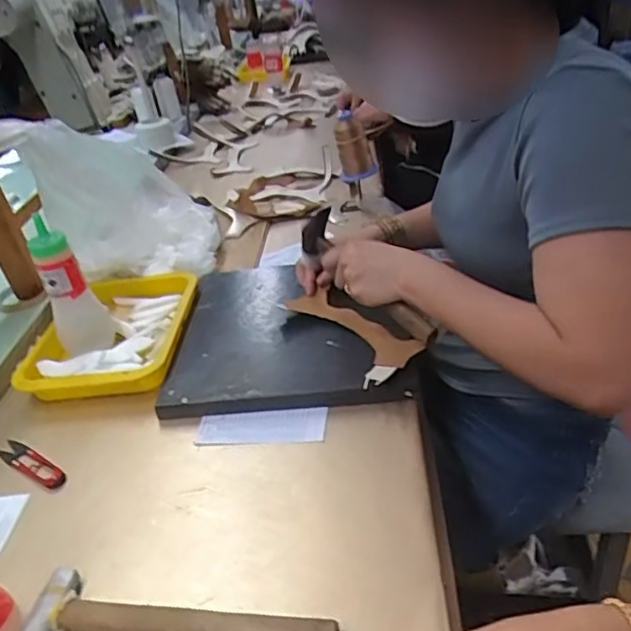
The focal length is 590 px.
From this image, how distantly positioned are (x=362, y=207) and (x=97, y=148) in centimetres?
45.6

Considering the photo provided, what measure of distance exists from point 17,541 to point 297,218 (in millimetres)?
701

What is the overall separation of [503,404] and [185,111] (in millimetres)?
1329

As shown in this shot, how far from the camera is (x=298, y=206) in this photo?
111.7 centimetres

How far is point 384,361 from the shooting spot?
71.5 cm

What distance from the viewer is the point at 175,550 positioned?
53.5 cm

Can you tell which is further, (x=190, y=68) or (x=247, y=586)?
(x=190, y=68)

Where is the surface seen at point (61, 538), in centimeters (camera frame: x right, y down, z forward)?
(-24.2, 21.2, 56.4)

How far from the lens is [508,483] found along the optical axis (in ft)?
2.263

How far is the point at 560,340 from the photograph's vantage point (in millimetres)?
512

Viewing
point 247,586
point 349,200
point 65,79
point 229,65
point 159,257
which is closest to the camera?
point 247,586

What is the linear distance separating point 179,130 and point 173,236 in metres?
0.643

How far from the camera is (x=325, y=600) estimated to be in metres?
0.478

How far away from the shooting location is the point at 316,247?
71.1 centimetres

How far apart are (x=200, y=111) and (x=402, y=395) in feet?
4.514

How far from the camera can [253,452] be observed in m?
0.620

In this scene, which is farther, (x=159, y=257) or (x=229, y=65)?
(x=229, y=65)

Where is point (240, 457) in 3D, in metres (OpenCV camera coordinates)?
(-0.079, 0.149, 0.619)

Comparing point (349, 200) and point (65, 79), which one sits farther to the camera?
point (65, 79)

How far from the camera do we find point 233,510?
562 millimetres

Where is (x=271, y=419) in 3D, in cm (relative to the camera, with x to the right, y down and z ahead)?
(-4.9, 11.5, 65.9)

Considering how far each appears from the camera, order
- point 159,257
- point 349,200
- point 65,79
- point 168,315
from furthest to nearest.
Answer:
1. point 65,79
2. point 349,200
3. point 159,257
4. point 168,315

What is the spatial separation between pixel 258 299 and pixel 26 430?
1.097ft
